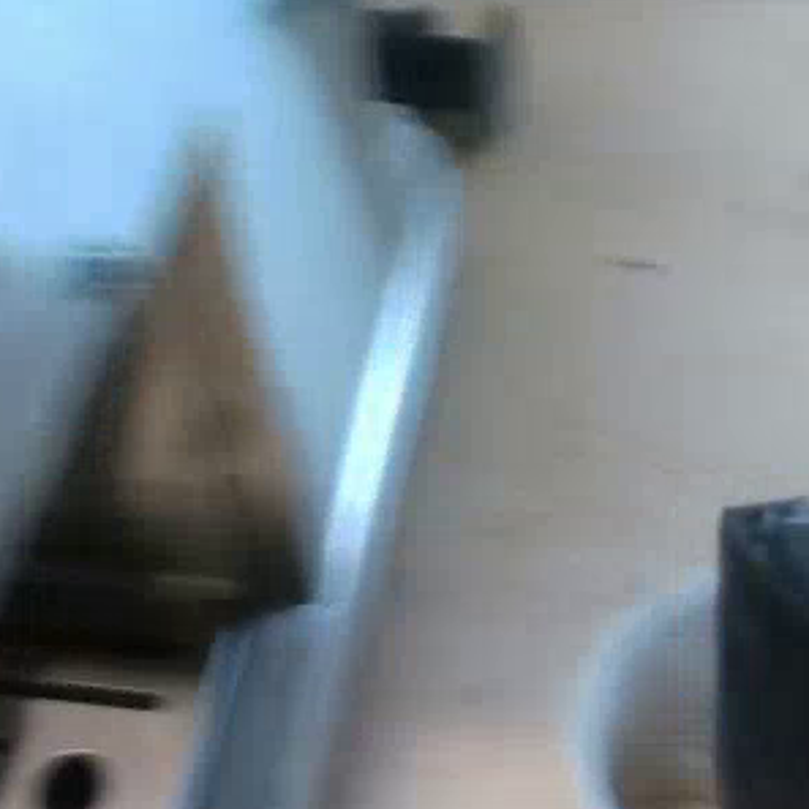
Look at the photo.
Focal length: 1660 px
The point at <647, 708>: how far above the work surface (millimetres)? It's 70 millimetres up.
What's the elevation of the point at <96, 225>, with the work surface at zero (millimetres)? It's 242 millimetres up.
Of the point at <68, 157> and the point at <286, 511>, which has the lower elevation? It's the point at <286, 511>.
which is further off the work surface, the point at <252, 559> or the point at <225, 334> The point at <225, 334> is higher.
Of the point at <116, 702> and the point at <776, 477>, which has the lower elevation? It's the point at <776, 477>.
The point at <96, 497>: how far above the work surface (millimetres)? It's 95 millimetres up.
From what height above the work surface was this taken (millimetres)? The camera is at 438 millimetres.
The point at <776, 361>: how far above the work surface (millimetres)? Its height is 0 millimetres.
